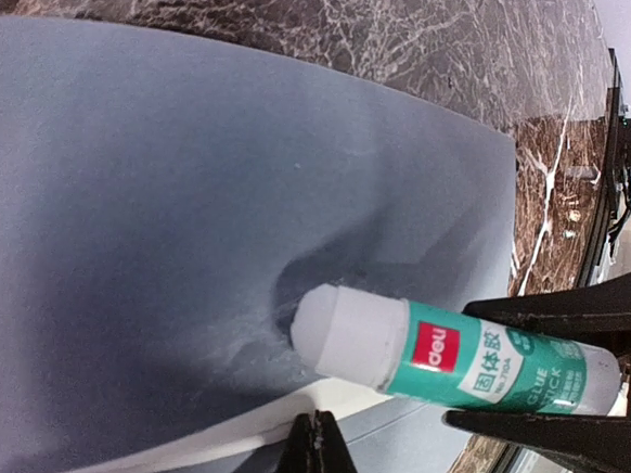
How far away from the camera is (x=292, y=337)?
81mm

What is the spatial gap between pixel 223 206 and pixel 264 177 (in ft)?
0.037

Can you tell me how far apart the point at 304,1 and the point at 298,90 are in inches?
1.03

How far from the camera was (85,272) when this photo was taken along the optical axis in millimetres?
59

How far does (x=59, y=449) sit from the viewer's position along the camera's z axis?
0.056 meters

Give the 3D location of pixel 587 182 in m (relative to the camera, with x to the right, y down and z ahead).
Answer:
(0.235, -0.045, 0.260)

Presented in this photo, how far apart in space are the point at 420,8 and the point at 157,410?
144 millimetres

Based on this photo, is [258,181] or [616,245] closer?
[258,181]

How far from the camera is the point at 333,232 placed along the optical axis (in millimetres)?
93

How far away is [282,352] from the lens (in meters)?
0.087

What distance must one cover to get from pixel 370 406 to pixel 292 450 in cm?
4.2

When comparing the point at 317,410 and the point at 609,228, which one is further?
the point at 609,228

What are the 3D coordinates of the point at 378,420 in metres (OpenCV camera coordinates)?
(0.021, 0.060, 0.111)

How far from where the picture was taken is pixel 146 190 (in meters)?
0.065

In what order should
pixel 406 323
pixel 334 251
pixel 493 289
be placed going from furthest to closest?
pixel 493 289, pixel 334 251, pixel 406 323

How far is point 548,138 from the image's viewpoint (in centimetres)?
18.9

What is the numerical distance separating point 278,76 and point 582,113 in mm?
300

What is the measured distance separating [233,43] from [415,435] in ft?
0.460

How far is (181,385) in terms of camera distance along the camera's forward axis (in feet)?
0.238

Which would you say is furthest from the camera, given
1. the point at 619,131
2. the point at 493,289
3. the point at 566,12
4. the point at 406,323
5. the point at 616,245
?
the point at 616,245

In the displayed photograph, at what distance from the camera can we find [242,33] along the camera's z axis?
0.075 metres

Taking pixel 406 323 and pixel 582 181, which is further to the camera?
pixel 582 181

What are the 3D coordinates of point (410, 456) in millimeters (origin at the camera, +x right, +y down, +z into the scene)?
(37, 85, 125)
